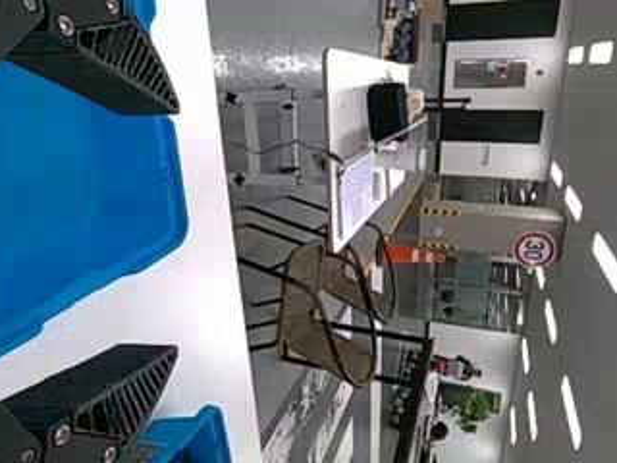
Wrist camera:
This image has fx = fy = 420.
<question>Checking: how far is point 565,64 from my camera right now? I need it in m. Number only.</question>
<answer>8.34</answer>
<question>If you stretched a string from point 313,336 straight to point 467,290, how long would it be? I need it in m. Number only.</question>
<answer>9.44</answer>
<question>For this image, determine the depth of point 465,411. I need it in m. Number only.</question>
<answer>9.42</answer>
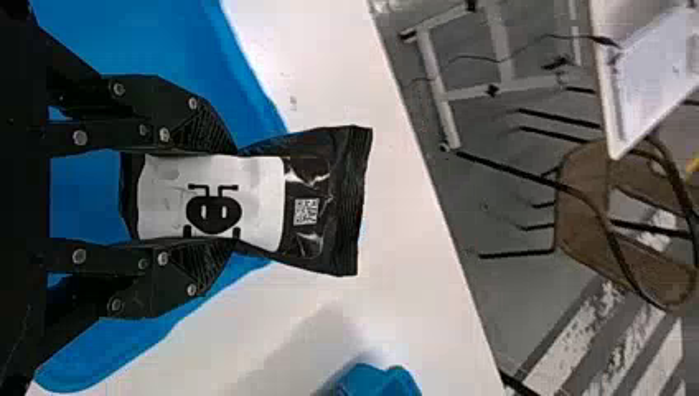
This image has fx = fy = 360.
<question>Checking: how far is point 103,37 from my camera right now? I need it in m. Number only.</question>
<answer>0.29</answer>
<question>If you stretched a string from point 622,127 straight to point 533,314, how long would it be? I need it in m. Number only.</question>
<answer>1.56</answer>
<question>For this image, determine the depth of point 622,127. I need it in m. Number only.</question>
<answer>0.88</answer>
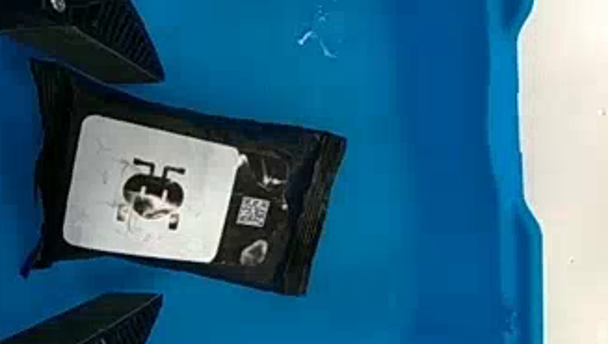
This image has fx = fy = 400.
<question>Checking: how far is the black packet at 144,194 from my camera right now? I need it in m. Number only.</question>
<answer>0.17</answer>
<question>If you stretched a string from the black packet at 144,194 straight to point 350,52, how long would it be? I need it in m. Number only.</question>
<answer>0.13</answer>
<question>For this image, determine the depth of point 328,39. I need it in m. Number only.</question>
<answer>0.21</answer>
